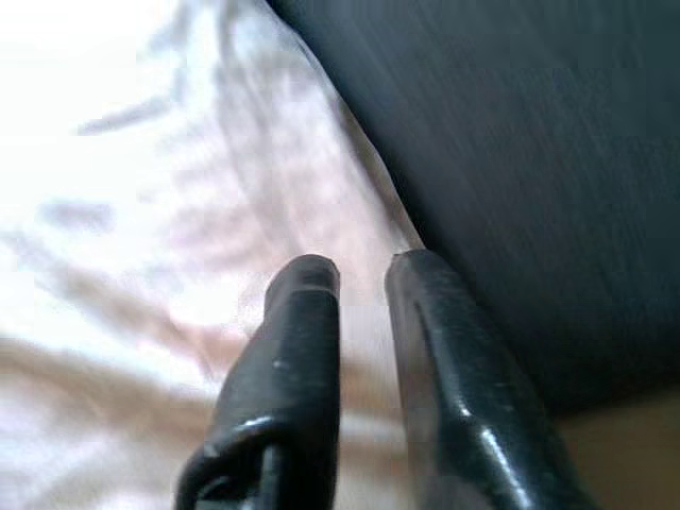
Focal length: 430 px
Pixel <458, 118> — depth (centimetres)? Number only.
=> 18.4
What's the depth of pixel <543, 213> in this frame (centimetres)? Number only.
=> 16.0
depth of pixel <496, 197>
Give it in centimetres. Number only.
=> 18.0
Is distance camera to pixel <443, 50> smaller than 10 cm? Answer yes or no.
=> no
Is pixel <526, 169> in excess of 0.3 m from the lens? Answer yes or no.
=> no
